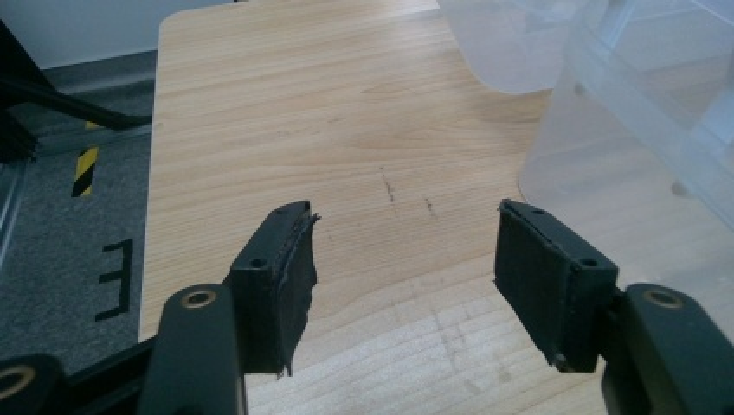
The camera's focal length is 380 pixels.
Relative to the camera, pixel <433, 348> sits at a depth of 184 millimeters.
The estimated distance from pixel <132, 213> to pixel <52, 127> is 496 millimeters.
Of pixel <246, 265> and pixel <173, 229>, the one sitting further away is pixel <173, 229>.
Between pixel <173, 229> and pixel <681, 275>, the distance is 254 millimeters.
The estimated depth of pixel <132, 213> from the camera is 956 millimeters.
